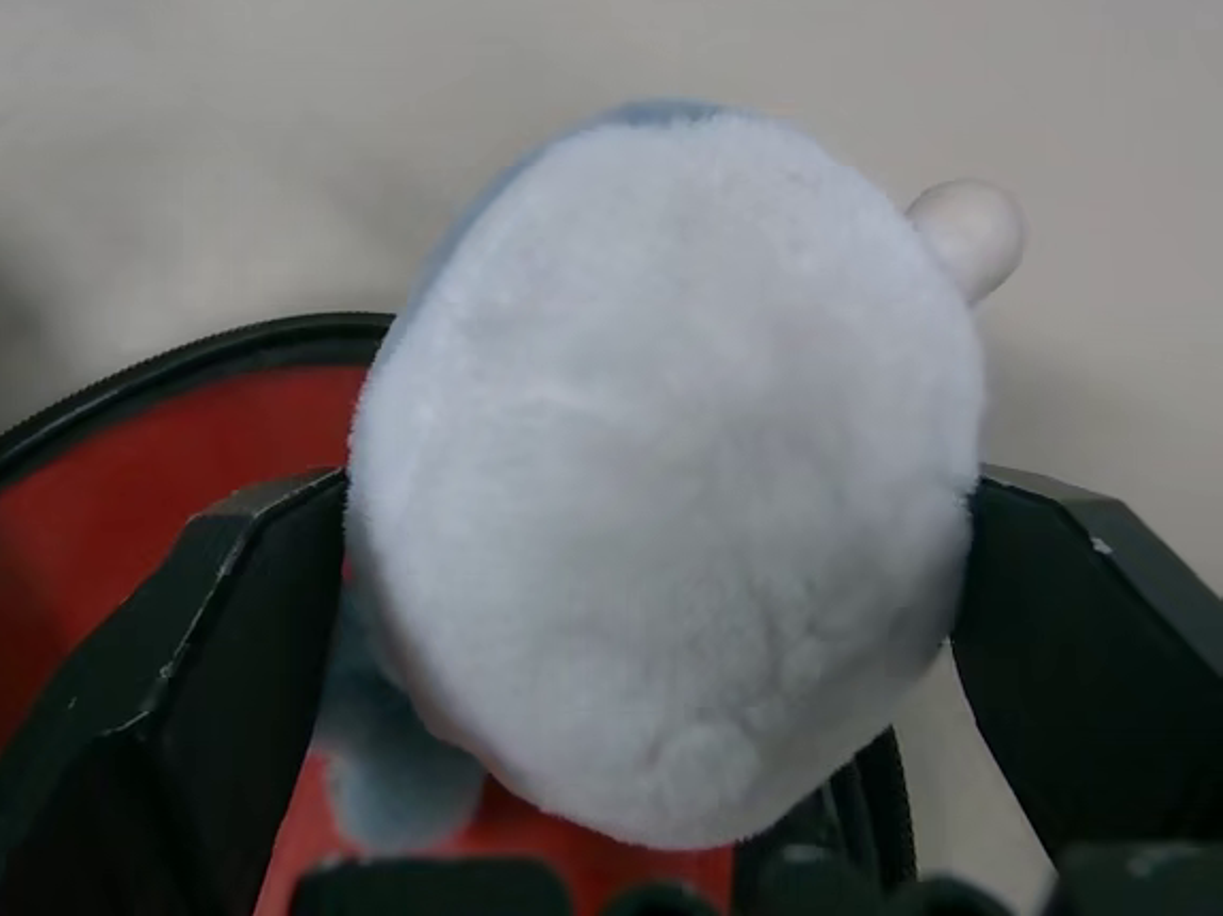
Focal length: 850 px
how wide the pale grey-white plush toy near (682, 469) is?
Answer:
6.3 cm
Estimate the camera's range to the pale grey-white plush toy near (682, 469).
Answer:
7.8 cm
